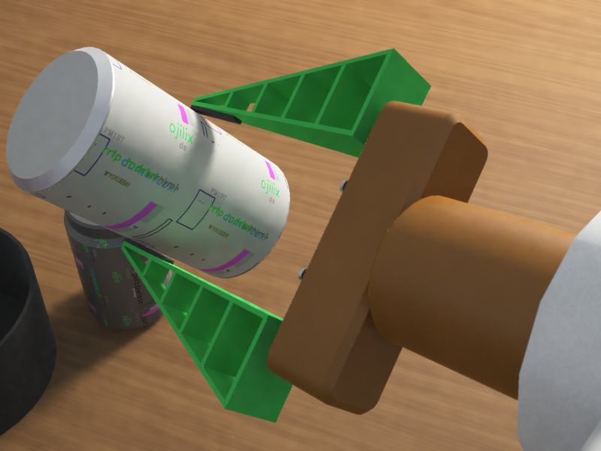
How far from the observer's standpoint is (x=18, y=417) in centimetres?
62.8

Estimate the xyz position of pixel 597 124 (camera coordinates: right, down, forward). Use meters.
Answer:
(0.341, -0.116, 0.904)

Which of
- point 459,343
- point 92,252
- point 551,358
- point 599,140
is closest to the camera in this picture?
point 551,358

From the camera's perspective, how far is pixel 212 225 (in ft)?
1.165

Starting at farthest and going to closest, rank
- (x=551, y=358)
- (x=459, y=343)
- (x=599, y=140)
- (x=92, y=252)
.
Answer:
(x=599, y=140) > (x=92, y=252) > (x=459, y=343) > (x=551, y=358)

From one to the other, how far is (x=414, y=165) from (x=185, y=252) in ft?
0.475

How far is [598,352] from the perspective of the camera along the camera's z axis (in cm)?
17.6

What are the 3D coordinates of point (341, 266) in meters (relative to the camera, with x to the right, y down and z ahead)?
(0.013, 0.013, 0.260)

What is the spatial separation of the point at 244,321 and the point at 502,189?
585 mm

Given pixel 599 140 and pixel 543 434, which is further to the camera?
pixel 599 140

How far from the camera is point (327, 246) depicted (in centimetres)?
26.7

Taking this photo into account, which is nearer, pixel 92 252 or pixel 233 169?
pixel 233 169

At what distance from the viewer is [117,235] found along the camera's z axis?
0.608 m

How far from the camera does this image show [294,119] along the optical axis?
316mm

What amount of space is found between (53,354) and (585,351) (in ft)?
1.851

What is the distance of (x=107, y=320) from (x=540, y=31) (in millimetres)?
686

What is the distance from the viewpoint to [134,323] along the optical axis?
0.685m

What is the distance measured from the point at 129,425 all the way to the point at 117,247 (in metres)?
0.144

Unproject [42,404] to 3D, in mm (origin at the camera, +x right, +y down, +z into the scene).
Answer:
(-210, 145, 643)

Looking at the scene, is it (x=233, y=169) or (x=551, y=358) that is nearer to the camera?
(x=551, y=358)

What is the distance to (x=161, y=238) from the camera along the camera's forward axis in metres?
0.352

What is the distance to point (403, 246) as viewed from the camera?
0.236 metres
